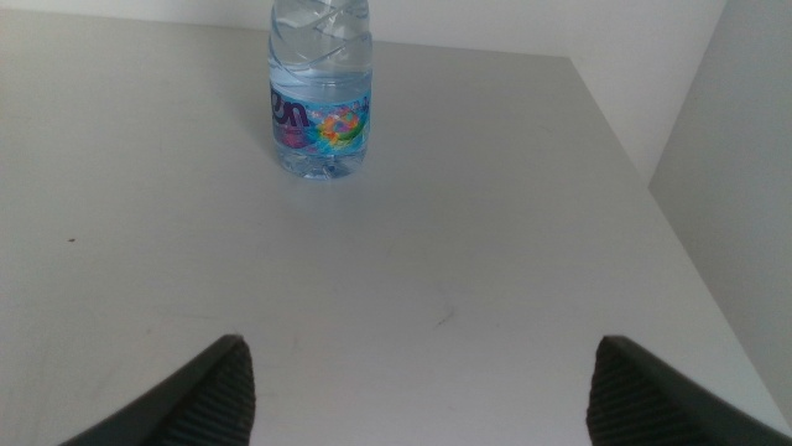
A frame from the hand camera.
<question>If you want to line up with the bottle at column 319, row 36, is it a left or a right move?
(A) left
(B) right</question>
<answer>A</answer>
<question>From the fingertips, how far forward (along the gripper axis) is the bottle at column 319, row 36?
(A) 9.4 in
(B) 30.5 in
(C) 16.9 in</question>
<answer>A</answer>
